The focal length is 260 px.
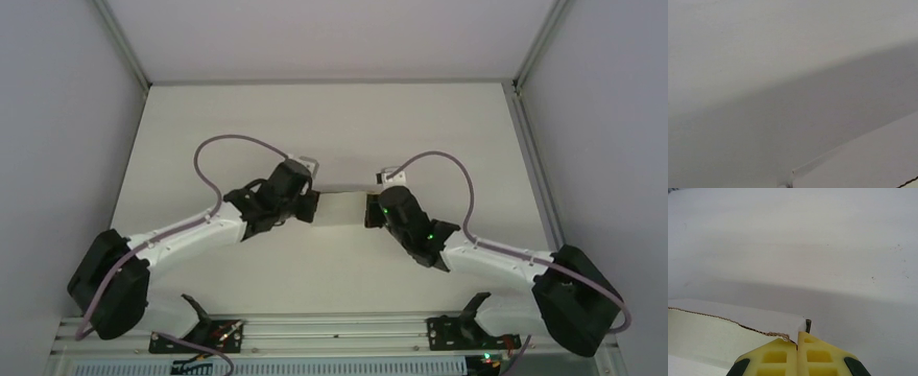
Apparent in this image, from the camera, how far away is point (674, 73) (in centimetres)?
22.2

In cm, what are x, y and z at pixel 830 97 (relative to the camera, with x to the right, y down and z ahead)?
(3.3, 0.3, 22.3)

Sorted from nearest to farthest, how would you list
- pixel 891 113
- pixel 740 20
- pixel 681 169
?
1. pixel 681 169
2. pixel 891 113
3. pixel 740 20

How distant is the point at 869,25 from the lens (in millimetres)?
251

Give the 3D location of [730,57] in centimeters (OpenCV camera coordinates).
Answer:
(-5.3, -3.1, 23.0)

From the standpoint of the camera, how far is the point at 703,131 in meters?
0.206

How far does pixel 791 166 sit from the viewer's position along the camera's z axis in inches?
7.88

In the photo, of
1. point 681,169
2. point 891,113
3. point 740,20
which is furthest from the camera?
point 740,20

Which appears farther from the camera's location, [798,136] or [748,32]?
[748,32]

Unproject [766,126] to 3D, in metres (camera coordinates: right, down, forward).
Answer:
(-0.021, 0.027, 0.211)

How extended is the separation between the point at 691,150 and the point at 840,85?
132mm

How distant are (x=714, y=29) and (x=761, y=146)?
0.111 meters

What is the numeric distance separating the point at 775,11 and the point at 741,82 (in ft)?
0.252

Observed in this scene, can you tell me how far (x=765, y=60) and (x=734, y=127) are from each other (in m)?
0.064

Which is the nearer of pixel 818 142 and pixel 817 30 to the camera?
pixel 818 142

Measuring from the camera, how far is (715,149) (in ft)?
0.662

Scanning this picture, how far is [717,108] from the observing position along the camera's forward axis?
214 mm

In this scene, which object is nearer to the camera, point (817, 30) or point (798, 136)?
point (798, 136)

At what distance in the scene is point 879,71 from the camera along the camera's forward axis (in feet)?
0.770

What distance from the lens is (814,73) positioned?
0.230 metres

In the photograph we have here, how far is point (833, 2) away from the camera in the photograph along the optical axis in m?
0.258

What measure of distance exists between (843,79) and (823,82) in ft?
0.061

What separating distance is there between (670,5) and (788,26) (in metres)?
0.104
